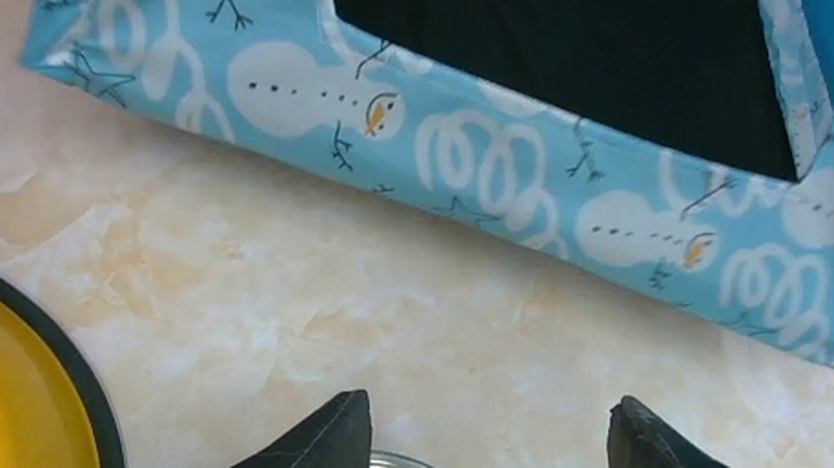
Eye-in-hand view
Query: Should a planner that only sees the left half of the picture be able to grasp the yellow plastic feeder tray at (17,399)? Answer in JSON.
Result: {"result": "yes"}
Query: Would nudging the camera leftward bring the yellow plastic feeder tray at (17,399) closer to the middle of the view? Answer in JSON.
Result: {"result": "yes"}
